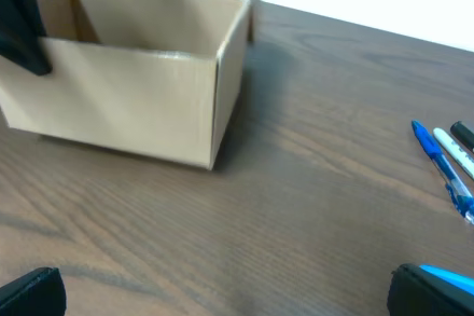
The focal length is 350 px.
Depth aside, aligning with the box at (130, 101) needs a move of 7.0 cm left and 0.5 cm up.
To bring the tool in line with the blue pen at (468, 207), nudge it right.
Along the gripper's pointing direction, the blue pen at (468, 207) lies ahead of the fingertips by 17.6 cm.
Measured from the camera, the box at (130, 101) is 26.4 cm away.
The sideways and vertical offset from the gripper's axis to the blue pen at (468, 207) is 20.3 cm right and 8.0 cm down.
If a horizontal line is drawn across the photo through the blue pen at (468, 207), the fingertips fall below it.
